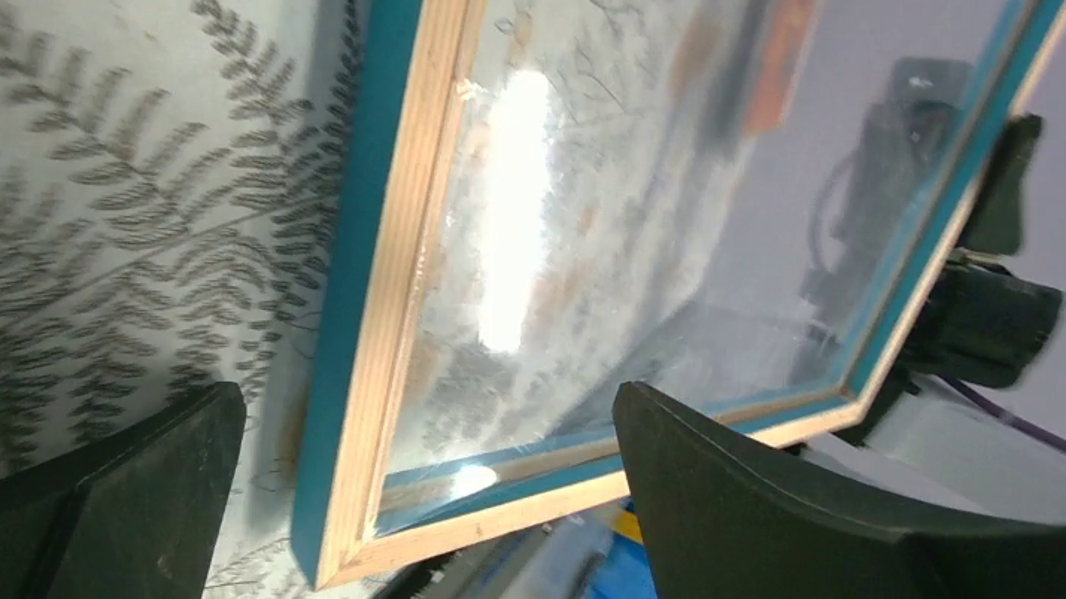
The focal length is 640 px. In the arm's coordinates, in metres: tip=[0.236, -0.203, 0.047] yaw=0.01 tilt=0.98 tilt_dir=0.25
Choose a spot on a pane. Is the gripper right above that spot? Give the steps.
Pane: at (641, 39)
Going straight down, the gripper lands at: (374, 359)
Offset right in the picture ≈ 0.210 m
Offset up in the picture ≈ 0.025 m
Picture right, in the arm's axes = (cos(yaw), sin(yaw)) = (cos(0.01), sin(0.01)) = (1.000, 0.010)
Picture up, in the arm's axes = (-sin(yaw), cos(yaw)) = (-0.010, 1.000)
Move = offset right × picture right + offset up × picture up = 0.210 × (1.000, 0.010) + 0.025 × (-0.010, 1.000) = (0.210, 0.027) m
New position = tip + move = (0.236, -0.203) + (0.210, 0.027) = (0.446, -0.176) m
Length of the move = √(0.210² + 0.027²) = 0.212 m
Lined up (within 0.02 m)? 0.212 ≥ 0.02, so no
